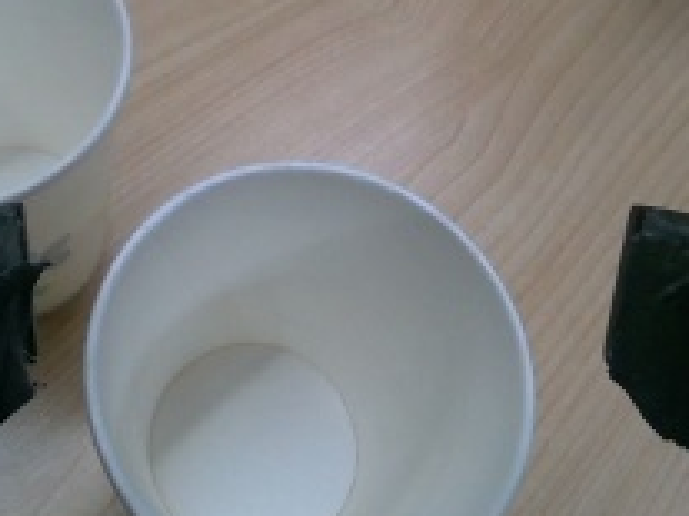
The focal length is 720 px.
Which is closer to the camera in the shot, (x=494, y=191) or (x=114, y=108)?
(x=114, y=108)

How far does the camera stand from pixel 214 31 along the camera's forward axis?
24.0 cm

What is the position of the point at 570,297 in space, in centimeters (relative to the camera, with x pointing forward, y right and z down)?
(22.6, 6.6, 1.2)

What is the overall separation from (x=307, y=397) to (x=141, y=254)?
8.8 cm

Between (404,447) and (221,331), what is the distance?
5.4 centimetres

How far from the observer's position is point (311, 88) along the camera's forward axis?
0.784 feet

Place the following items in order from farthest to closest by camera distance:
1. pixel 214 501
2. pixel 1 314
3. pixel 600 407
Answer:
1. pixel 600 407
2. pixel 214 501
3. pixel 1 314

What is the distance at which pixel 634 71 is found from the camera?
0.902 ft

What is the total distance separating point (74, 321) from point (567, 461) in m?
0.137

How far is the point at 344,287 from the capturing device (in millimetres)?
160

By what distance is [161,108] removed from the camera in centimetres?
22.2

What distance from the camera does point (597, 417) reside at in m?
0.212

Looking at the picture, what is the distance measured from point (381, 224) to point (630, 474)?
11.7 cm

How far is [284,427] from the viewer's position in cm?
18.9

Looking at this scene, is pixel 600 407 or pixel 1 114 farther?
pixel 600 407

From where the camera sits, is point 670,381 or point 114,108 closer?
point 670,381

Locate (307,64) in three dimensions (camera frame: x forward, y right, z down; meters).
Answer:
(0.243, -0.013, -0.065)

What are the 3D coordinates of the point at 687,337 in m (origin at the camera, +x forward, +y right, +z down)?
(0.092, 0.040, 0.009)

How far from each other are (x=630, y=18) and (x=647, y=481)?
0.173 meters

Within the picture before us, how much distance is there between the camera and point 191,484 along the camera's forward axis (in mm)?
177

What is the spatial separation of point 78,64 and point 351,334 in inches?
3.54

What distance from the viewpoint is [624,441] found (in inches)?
8.28

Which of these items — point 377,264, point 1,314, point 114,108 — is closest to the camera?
point 1,314
